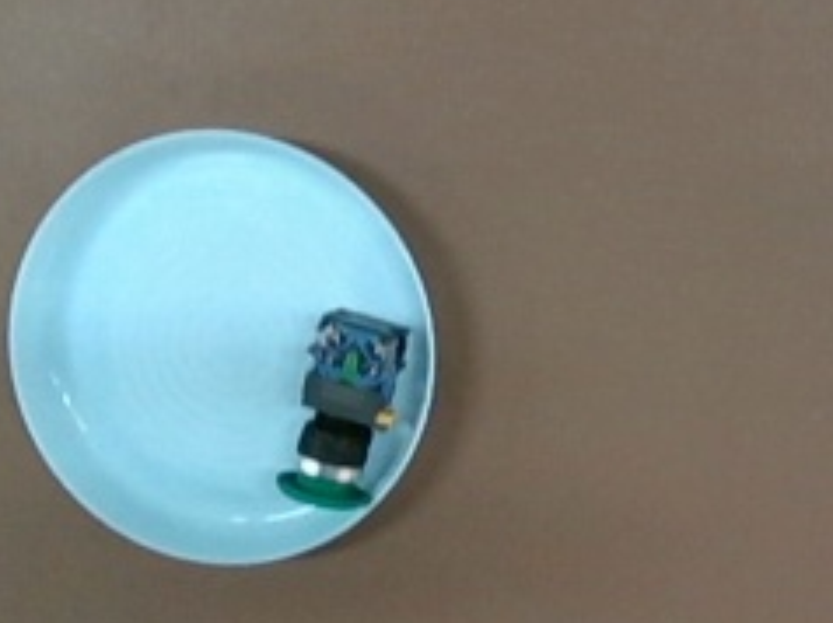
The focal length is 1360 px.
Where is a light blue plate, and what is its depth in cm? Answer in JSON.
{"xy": [183, 267], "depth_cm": 58.0}
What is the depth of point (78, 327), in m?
0.585
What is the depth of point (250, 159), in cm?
57.0
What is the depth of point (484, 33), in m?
0.560
